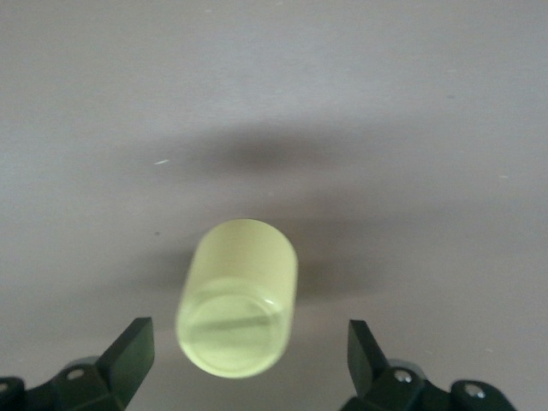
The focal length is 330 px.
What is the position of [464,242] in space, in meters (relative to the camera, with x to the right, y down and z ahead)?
(0.138, 0.026, 0.242)

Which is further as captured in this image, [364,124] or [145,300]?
[145,300]

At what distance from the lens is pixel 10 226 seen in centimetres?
23.5

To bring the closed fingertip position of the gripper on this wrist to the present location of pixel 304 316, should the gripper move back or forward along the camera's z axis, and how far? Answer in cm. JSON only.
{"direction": "forward", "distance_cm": 8.9}

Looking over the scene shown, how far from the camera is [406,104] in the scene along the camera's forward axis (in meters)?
0.221

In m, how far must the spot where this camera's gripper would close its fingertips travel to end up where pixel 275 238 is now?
0.072

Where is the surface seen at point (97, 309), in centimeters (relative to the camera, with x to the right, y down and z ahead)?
(-13.6, 7.8, 25.0)

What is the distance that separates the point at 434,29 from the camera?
0.693 ft

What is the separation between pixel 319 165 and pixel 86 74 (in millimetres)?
165

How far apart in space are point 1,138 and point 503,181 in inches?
13.70

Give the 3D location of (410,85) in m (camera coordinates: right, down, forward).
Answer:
(0.089, -0.081, 0.218)

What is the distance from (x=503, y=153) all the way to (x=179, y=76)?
227 mm

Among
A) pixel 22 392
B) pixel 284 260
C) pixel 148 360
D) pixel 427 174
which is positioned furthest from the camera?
pixel 427 174

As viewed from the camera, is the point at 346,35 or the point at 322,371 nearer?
the point at 346,35

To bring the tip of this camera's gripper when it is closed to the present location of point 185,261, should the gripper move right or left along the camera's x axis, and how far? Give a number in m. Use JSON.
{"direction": "left", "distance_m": 0.056}

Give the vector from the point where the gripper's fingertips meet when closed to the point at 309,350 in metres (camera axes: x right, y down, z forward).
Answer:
(0.037, 0.053, 0.096)

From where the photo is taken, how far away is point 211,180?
0.756ft

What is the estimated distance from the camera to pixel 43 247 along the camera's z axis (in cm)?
23.9

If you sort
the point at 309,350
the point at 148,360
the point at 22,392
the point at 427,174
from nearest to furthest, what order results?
the point at 22,392
the point at 148,360
the point at 427,174
the point at 309,350

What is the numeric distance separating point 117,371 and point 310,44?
20.5 cm

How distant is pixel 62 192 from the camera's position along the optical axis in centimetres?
23.0

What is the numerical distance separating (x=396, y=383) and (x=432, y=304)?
173 mm

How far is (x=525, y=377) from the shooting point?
26.7cm

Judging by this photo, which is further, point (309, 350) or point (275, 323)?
point (309, 350)

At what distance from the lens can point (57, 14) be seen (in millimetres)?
207

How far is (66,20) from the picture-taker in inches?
8.17
